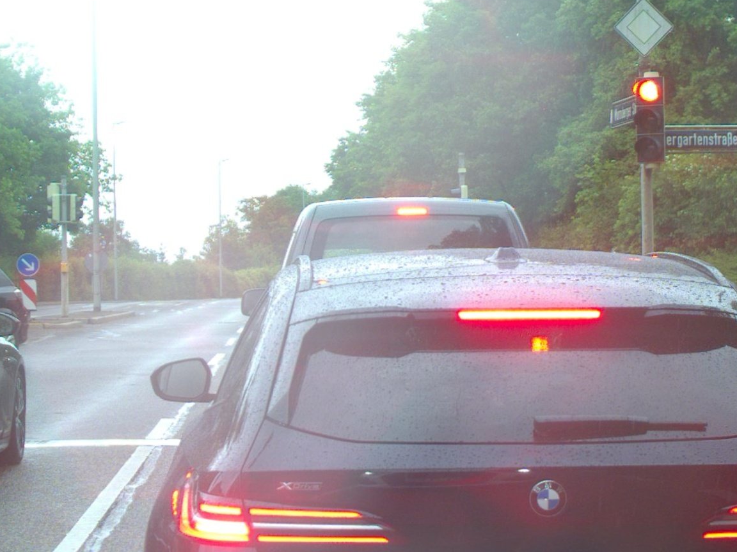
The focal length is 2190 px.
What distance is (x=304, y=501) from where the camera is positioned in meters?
4.91

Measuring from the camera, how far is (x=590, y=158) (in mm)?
58748

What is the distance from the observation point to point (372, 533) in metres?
4.89

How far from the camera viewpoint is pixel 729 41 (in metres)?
61.8

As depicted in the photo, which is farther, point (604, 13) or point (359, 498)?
point (604, 13)

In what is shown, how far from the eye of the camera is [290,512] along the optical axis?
15.8ft

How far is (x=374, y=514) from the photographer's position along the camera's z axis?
484cm

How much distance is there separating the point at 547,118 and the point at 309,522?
60857mm

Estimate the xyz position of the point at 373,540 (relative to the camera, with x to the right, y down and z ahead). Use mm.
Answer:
(12, 571, 4765)

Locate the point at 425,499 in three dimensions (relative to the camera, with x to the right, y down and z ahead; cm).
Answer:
(13, 49, 482)

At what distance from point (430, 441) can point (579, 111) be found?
63386 millimetres

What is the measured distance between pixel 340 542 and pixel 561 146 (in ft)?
204

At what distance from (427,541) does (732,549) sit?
0.68 m

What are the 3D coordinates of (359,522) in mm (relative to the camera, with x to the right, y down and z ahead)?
(-20, 545, 4868)

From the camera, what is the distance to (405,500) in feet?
15.8

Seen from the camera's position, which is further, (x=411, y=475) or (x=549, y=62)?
(x=549, y=62)

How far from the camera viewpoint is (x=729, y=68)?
58511mm

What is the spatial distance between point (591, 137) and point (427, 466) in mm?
56080

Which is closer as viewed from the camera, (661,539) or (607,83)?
(661,539)

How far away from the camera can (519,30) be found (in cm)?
6667

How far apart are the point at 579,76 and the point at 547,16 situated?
9.58 ft
